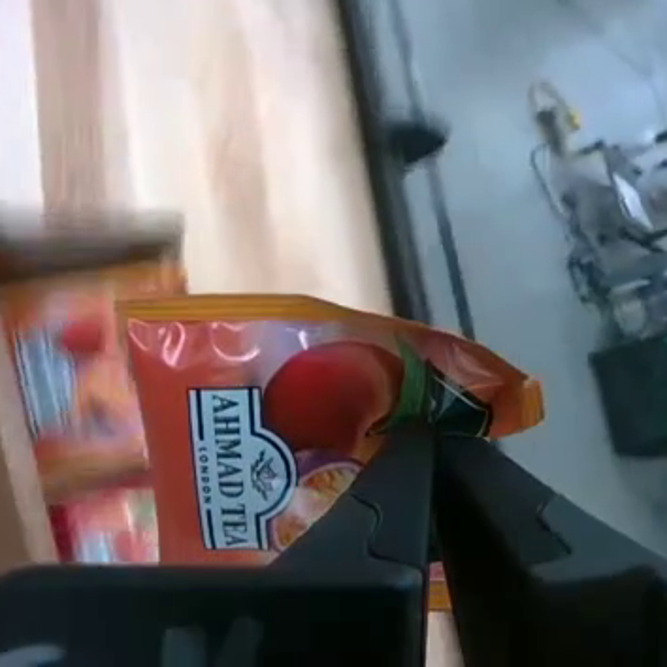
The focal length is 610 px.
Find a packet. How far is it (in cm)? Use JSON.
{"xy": [283, 375], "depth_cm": 10.9}
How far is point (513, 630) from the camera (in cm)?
6.3
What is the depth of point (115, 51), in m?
0.323
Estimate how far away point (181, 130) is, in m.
0.340
